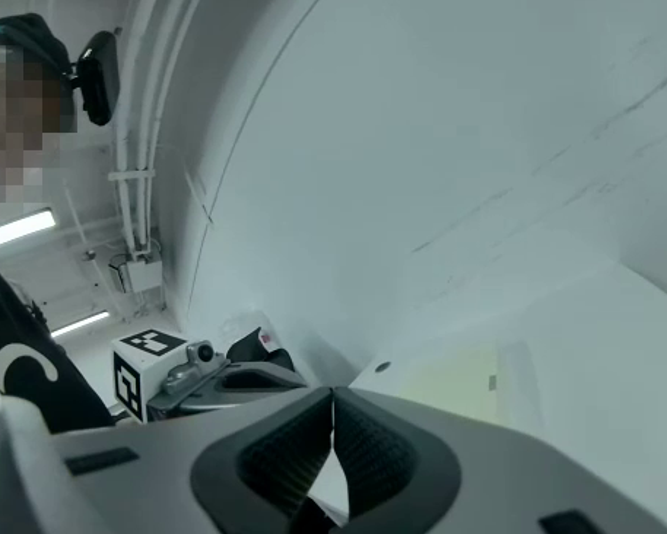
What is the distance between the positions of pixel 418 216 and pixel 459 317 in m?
0.352

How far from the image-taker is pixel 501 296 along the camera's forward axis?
0.545 meters

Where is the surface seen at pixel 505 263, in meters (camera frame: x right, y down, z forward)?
(0.480, -0.017, 0.522)

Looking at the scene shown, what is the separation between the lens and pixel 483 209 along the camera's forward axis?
532 millimetres

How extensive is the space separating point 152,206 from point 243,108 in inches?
99.54

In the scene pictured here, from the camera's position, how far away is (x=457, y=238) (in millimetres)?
599

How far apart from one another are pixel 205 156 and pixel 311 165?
1.193 meters

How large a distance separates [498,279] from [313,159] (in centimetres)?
80.7

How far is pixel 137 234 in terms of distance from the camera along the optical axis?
205.8cm

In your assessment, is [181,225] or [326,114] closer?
[326,114]

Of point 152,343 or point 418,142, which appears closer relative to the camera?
point 152,343

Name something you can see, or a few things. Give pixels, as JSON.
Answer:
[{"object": "folder", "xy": [457, 375]}]

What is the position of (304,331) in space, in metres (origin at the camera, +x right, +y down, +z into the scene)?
(-0.169, 0.369, 1.219)

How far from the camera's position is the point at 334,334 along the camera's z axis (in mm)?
1052

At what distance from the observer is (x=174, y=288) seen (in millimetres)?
3341

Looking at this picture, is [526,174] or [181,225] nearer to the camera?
[526,174]

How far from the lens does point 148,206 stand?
1823 millimetres

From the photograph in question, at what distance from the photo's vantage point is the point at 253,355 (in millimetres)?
1071
